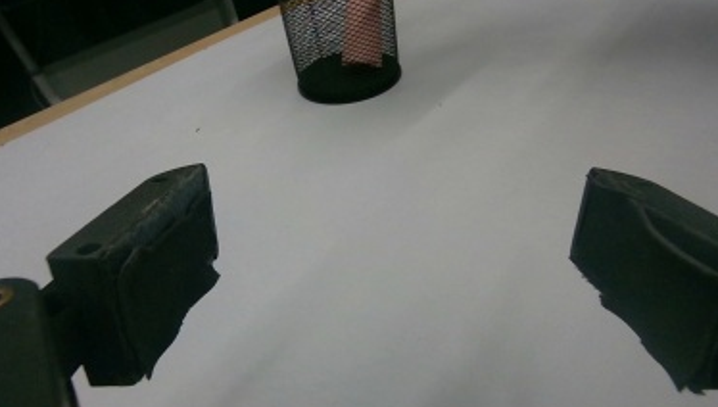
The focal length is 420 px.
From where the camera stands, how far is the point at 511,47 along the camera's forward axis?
33.7cm

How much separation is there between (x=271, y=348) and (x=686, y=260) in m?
0.14

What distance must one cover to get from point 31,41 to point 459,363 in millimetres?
1719

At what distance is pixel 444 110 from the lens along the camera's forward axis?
11.02 inches

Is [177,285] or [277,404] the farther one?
[277,404]

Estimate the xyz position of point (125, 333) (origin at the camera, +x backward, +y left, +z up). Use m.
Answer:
(-0.067, 0.038, -0.021)

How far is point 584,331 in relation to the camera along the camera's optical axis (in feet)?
0.50

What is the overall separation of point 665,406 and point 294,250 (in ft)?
0.51

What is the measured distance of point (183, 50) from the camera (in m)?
0.47

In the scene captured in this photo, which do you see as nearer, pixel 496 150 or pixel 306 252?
pixel 306 252

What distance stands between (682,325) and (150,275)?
0.293 feet

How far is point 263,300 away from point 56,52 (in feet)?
5.53

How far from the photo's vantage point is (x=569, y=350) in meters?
0.15

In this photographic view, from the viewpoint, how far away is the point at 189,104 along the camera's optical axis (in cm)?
34.9

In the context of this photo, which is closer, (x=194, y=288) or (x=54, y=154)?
(x=194, y=288)

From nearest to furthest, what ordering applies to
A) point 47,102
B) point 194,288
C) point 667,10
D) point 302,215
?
point 194,288, point 302,215, point 667,10, point 47,102

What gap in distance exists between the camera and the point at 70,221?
25.0 cm

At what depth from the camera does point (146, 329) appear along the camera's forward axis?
0.07 meters

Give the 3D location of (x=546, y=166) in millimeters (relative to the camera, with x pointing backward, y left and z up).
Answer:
(-223, -101, 20)

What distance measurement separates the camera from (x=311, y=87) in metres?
0.32

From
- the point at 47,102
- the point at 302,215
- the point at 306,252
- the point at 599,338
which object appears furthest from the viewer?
the point at 47,102

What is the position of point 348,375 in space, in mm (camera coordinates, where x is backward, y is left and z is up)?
(-153, 4, -63)

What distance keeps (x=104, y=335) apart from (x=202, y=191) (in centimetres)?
3.4
